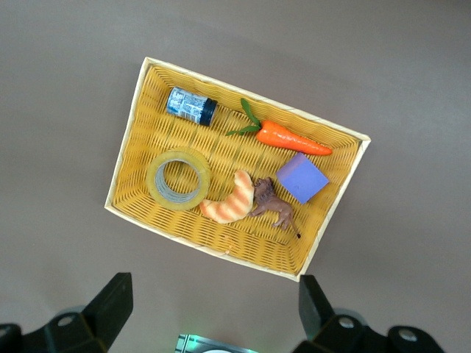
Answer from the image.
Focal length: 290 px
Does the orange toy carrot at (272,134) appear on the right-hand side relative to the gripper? yes
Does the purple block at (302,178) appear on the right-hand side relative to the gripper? yes
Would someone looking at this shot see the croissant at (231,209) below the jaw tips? no
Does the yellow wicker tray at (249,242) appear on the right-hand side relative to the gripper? yes
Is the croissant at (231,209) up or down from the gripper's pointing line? down
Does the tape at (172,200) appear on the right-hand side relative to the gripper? no
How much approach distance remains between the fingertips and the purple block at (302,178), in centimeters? approx. 32.1 centimeters
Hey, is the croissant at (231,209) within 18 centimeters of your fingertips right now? no
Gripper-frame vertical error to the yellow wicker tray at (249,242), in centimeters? down by 11.3 centimeters
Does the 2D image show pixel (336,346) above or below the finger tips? below
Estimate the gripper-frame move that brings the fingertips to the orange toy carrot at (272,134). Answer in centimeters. right by 7.5 centimeters, up by 9.6 centimeters, forward by 34.2 centimeters
